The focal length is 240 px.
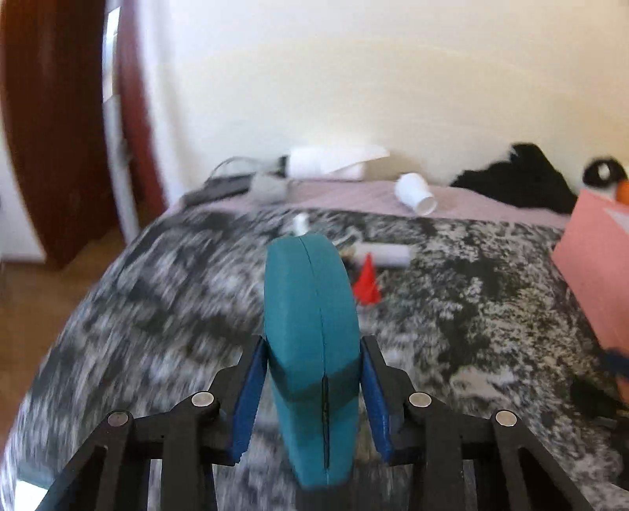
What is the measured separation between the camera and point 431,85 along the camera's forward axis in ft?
1.620

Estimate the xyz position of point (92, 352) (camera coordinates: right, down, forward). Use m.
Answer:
(-0.242, 0.096, 0.233)

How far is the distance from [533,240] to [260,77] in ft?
2.118

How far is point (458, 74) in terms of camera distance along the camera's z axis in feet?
1.514

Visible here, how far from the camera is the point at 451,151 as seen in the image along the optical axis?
0.576m

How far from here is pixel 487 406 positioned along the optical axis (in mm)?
190

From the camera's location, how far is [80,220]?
117.7 centimetres

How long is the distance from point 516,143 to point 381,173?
368mm

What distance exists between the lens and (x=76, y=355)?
0.225 m

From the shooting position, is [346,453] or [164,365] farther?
[164,365]

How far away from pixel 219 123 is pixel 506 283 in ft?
2.235

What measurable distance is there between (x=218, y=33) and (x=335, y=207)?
508mm

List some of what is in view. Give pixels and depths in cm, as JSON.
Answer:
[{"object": "pale tube", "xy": [383, 254], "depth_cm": 32.9}, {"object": "cream wall", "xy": [392, 78], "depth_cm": 50.0}, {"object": "red cone", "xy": [368, 280], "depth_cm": 29.9}, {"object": "white paper cup", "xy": [415, 193], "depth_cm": 43.6}]

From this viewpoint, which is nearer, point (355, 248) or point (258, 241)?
point (355, 248)

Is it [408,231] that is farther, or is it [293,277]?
[408,231]

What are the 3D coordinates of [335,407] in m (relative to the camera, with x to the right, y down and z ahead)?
(0.010, 0.062, 0.112)

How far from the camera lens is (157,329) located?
26.6 centimetres

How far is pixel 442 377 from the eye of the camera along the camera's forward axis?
220 millimetres
